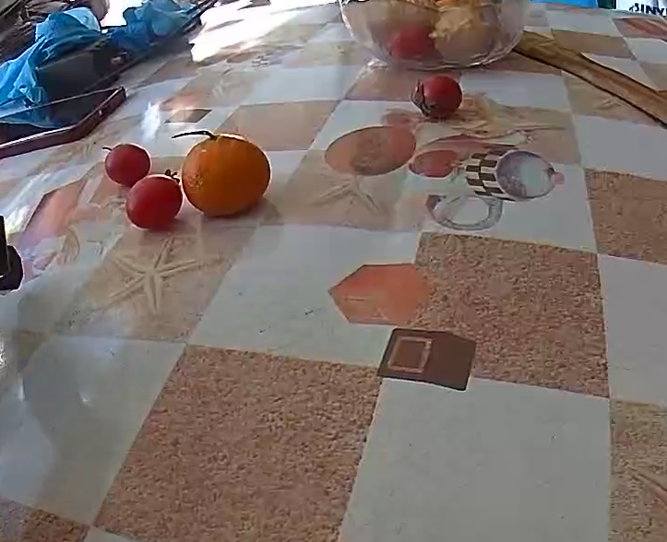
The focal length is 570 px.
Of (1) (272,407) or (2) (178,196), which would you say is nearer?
(1) (272,407)

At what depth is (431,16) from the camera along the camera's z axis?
321 mm

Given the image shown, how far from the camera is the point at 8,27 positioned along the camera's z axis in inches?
44.90

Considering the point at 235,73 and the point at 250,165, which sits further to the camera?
the point at 235,73

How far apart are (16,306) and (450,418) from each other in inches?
6.98

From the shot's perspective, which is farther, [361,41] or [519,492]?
[361,41]

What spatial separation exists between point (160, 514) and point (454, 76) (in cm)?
30.2

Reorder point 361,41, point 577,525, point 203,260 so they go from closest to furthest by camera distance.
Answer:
point 577,525 < point 203,260 < point 361,41

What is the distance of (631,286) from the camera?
0.17 meters

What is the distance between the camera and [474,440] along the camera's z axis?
0.440ft

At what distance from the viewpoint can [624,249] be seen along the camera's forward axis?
0.19m

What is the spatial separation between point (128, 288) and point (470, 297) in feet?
0.40

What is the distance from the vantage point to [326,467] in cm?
13.3

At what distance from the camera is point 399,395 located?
0.486 ft

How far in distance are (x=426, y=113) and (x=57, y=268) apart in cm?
19.0

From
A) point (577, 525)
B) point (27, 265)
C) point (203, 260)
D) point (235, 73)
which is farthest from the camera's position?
point (235, 73)

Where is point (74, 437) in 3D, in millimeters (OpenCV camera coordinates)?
(-77, 46, 151)

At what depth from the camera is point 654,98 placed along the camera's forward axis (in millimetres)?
278

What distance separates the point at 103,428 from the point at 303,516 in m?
0.07

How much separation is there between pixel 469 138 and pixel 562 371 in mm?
146

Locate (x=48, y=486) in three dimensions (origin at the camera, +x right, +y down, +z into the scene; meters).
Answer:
(-0.082, 0.057, 0.139)

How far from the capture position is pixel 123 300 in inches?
7.83

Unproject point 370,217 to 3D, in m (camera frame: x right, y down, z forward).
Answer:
(0.014, -0.020, 0.217)
